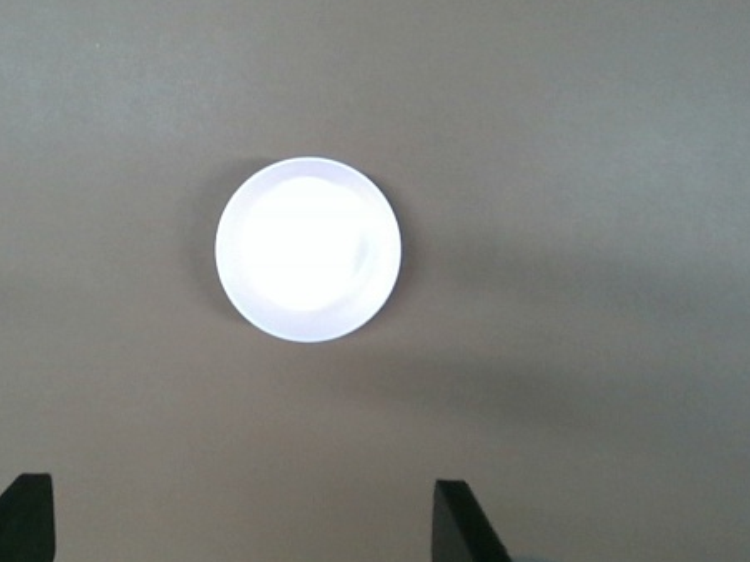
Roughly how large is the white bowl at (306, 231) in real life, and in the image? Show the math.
Real span ≈ 12.3 cm
Edges: (215, 250), (399, 250)
Span in the image = 399 - 215 = 184 px
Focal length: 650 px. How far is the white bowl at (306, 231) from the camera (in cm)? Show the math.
Distance from the camera = focal length × real span / span in the image = 650 × 12.3 / 184 = 43.5 cm
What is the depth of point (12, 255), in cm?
46.8
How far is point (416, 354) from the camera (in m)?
0.470
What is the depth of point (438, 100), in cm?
44.0
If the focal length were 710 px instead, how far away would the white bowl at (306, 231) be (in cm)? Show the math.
Distance from the camera = focal length × real span / span in the image = 710 × 12.3 / 184 = 47.5 cm
